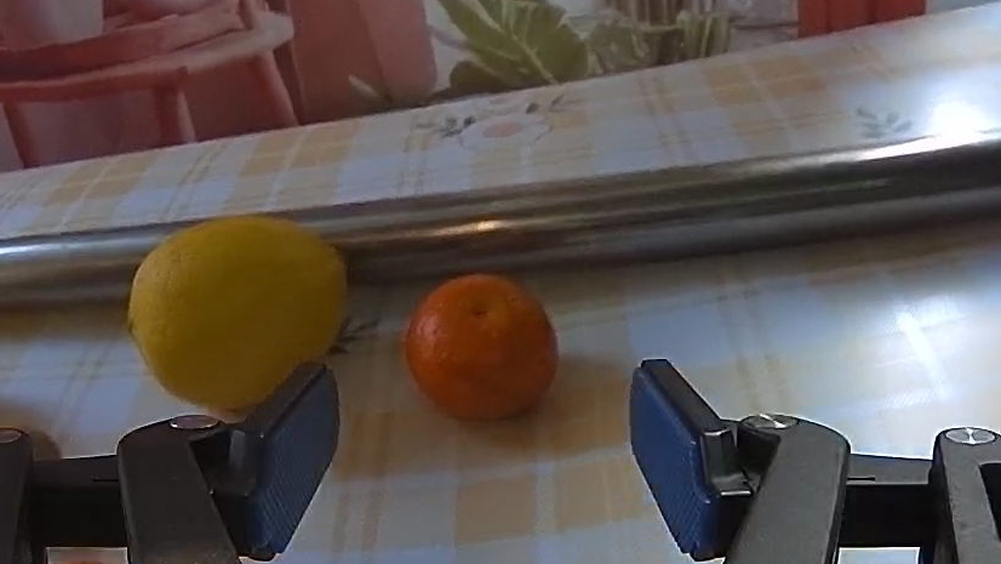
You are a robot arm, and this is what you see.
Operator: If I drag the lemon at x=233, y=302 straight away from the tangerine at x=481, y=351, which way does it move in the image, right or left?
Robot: Left
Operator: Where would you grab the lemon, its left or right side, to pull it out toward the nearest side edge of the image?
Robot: Left
